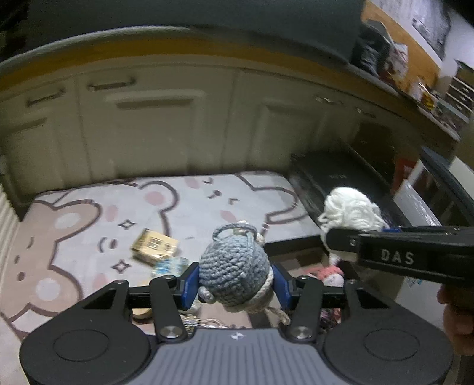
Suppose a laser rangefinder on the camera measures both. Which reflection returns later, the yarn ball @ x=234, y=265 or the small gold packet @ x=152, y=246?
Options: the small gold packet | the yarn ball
the small gold packet
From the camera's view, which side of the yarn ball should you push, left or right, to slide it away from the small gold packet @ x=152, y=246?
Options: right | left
left
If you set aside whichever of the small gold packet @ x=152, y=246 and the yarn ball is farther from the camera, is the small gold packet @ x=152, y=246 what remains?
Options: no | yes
no
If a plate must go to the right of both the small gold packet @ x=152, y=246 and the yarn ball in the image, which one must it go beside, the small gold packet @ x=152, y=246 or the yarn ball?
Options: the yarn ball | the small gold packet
the yarn ball
